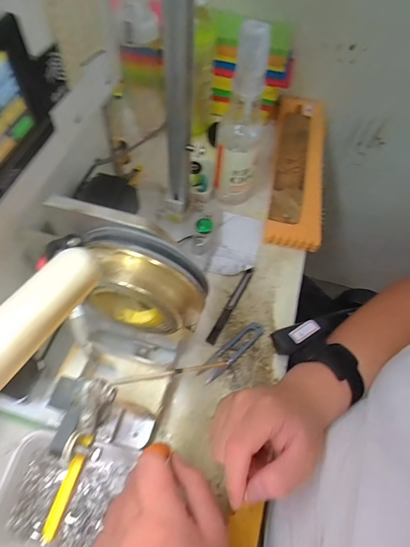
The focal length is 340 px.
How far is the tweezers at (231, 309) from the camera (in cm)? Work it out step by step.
Edge pixels: (252, 267), (209, 343)
True size across the view ~ 11.6 cm
Size in pixels = sqrt((252 - 209)**2 + (343 - 267)**2) = 87 px
Distance from the camera = focal length * true size / size in pixels = 340 * 11.6 / 87 = 45.3 cm
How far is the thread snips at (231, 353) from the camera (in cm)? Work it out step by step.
Edge pixels: (205, 381), (264, 330)
True size across the view ~ 9.6 cm
Size in pixels = sqrt((264 - 205)**2 + (381 - 330)**2) = 78 px
Distance from the camera = focal length * true size / size in pixels = 340 * 9.6 / 78 = 41.8 cm
